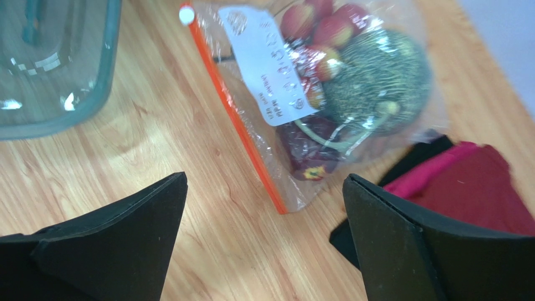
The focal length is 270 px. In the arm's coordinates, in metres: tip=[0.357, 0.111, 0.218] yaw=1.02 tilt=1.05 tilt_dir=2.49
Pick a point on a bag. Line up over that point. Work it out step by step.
Bag: pixel (318, 67)
Spot straight below the gripper: (238, 188)
Gap right in the image ≈ 0.072 m
Gap up in the image ≈ 0.117 m
Image right, in the arm's axes = (cos(yaw), sin(yaw)) = (cos(1.02), sin(1.02)) = (0.523, 0.852)
Image up, in the arm's axes = (-sin(yaw), cos(yaw)) = (-0.852, 0.523)
Move = gap right × image right + gap up × image up = 0.072 × (0.523, 0.852) + 0.117 × (-0.852, 0.523) = (-0.062, 0.123) m
Goal = tip + move = (0.357, 0.111) + (-0.062, 0.123) = (0.295, 0.234) m
Distance to move = √((-0.062)² + 0.123²) = 0.138 m
Lined up before moving (within 0.02 m)? 0.138 ≥ 0.02, so no
